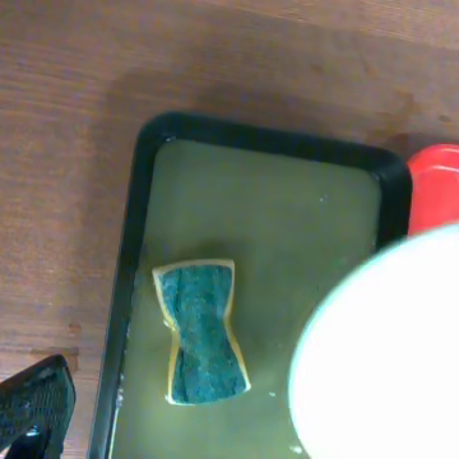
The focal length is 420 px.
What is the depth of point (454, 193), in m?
0.338
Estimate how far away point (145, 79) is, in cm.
30.6
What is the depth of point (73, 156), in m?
0.293
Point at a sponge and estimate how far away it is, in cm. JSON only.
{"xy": [208, 378], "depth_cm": 27.7}
